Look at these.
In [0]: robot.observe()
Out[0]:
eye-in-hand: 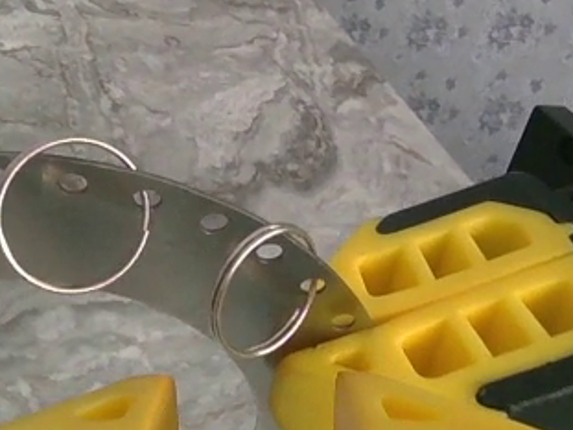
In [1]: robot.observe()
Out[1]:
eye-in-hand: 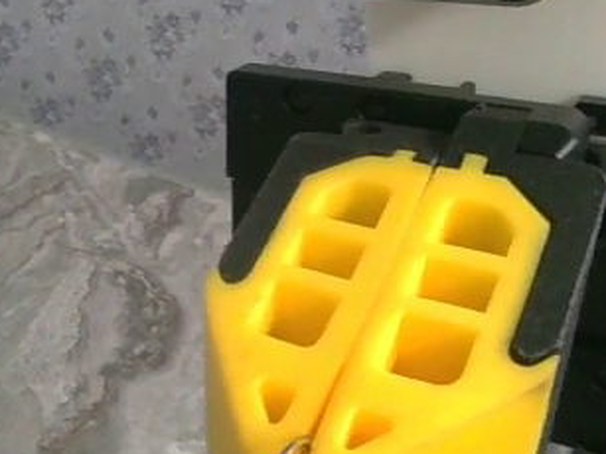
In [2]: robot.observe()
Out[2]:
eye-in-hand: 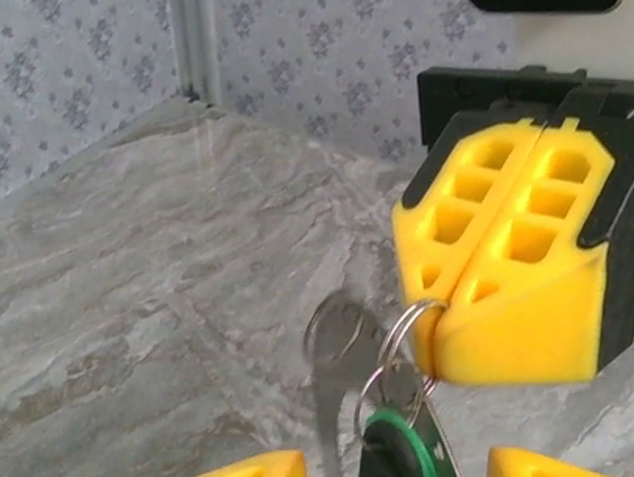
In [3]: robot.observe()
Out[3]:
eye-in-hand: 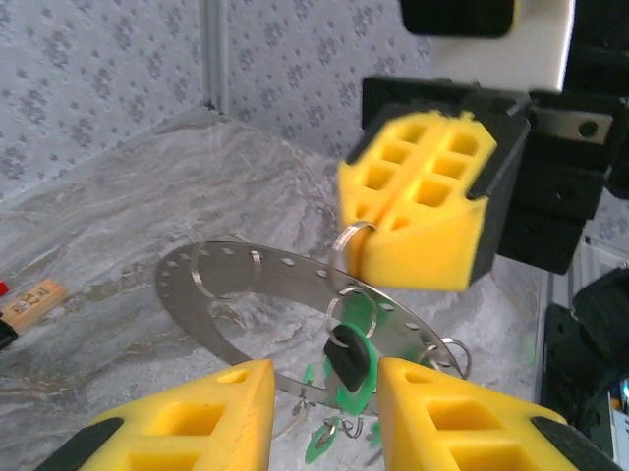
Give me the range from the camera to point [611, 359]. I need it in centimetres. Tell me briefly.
Approximately 38.5 centimetres.
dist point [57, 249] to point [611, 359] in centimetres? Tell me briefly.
About 64.8 centimetres apart.
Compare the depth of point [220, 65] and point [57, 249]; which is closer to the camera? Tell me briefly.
Closer: point [57, 249]
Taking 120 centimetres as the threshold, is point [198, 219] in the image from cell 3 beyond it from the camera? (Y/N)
N
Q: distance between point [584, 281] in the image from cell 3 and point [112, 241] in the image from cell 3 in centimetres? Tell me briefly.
Looks like 69.4 centimetres.
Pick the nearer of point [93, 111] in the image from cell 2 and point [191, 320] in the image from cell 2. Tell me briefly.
That's point [191, 320] in the image from cell 2.
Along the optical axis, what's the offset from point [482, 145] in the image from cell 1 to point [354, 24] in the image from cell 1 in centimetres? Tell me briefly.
It's 55.8 centimetres deeper.
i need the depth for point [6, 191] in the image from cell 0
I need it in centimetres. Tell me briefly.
Roughly 10.4 centimetres from the viewpoint.
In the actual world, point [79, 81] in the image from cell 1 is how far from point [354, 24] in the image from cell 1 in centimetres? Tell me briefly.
About 29.1 centimetres, straight-line.
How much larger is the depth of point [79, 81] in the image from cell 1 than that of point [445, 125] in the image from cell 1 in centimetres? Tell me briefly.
Estimated 63.8 centimetres.
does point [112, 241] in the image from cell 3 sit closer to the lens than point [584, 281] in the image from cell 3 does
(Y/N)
Y
